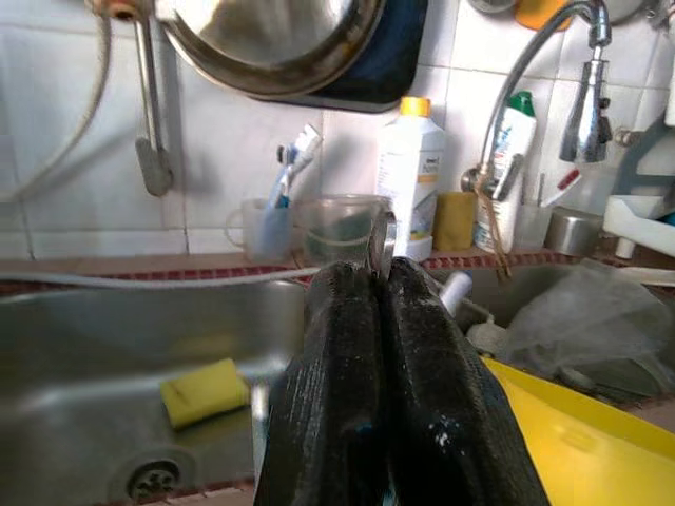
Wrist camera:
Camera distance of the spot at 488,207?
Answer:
0.661 meters
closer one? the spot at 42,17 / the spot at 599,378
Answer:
the spot at 42,17
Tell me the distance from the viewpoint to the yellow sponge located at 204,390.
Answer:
0.525 meters
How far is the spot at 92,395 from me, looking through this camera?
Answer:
0.518 meters
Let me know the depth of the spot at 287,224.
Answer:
0.567 meters
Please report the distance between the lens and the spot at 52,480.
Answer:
0.432 meters
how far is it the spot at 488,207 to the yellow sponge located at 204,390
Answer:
0.490 meters
